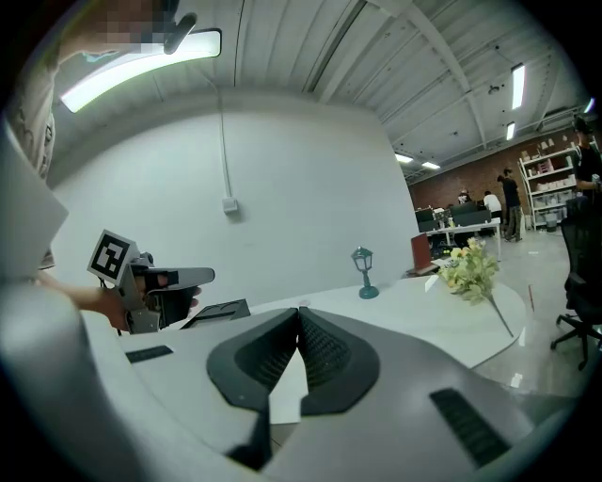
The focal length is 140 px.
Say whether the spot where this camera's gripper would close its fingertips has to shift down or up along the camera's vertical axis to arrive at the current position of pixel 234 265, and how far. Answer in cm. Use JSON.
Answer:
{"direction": "down", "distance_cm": 10.4}

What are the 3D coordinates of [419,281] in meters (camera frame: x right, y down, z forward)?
(0.468, 0.167, 0.465)

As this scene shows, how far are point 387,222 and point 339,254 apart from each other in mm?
696

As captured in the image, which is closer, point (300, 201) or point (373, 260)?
point (300, 201)

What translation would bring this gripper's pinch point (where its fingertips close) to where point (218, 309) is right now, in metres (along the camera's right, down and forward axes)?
(-0.344, 0.236, 0.398)

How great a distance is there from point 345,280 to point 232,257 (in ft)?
2.75

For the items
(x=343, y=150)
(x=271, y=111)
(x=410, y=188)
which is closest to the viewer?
(x=271, y=111)

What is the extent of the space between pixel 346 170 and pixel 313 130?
502mm

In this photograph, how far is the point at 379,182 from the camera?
1.37 m

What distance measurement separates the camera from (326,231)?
3.491ft

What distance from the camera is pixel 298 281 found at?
94.4 centimetres

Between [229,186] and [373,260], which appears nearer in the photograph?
[229,186]

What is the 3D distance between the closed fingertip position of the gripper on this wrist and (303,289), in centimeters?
89.1

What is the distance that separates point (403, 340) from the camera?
49 millimetres

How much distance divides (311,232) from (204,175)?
0.85 metres

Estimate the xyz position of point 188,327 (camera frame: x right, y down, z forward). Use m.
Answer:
(-0.407, 0.311, 0.375)

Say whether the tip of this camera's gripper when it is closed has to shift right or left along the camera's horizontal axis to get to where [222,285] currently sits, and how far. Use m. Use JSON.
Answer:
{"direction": "left", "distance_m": 0.483}

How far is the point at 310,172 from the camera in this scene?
1.08 m

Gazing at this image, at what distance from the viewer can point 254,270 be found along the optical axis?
33.56 inches

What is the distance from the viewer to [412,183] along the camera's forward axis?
4.47 metres

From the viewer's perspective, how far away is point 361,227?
3.913 ft

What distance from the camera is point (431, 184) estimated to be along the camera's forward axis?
396.6cm

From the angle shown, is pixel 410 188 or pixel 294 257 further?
pixel 410 188

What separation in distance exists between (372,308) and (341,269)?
0.67m

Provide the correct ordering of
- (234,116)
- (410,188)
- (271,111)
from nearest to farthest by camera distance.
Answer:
1. (234,116)
2. (271,111)
3. (410,188)

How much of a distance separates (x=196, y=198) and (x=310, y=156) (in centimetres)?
92.6

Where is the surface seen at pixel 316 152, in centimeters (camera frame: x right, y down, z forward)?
(11.5, -76.4, 112.4)
